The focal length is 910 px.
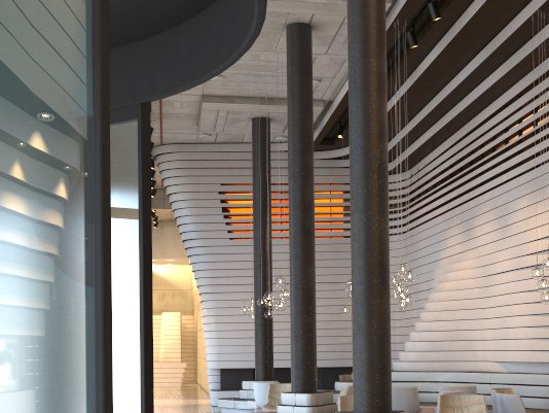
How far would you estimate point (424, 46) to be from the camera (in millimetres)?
14274

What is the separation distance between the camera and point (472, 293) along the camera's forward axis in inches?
608

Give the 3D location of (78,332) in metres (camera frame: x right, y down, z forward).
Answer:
(-0.39, 0.25, 1.85)

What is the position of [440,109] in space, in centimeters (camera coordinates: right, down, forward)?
(299, -173, 1649)

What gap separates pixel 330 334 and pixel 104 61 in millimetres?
19421

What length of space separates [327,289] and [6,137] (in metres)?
19.6

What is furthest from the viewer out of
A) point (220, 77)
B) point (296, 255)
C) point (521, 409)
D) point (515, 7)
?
point (220, 77)

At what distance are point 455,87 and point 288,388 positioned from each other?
18.7 feet

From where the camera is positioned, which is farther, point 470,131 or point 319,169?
point 319,169

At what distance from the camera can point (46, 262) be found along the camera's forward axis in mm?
1817

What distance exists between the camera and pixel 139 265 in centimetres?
412

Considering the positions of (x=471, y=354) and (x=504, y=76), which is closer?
(x=504, y=76)

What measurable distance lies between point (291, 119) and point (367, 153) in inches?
185

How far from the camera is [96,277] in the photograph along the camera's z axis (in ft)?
6.21

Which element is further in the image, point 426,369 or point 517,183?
point 426,369

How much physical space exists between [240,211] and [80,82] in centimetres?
2106

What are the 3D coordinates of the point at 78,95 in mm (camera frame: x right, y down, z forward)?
(-394, -220, 1928)

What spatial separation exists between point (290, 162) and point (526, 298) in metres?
4.10

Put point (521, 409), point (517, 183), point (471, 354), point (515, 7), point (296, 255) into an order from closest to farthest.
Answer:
point (521, 409) < point (515, 7) < point (296, 255) < point (517, 183) < point (471, 354)

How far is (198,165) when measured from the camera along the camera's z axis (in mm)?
21645

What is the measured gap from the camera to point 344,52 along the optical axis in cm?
1475

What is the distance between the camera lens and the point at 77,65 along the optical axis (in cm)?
194

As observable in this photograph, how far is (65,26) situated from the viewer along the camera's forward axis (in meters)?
1.93
